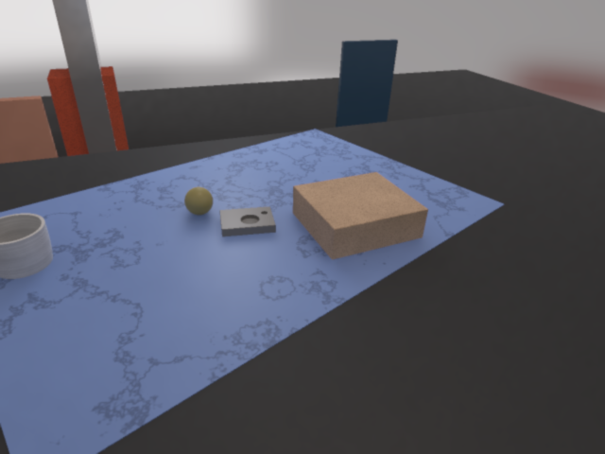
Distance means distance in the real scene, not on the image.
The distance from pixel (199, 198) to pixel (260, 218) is 8.7cm.
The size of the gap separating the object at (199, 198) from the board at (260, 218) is 1.3cm.
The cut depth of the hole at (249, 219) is 0.6cm.
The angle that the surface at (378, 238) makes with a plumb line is 0 degrees.
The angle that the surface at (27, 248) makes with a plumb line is 1 degree.
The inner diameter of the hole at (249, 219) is 2.6cm.
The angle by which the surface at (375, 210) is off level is 0 degrees.
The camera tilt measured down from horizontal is 32 degrees.
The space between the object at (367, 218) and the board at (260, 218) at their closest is 3.2cm.
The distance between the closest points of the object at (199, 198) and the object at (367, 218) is 11.3cm.
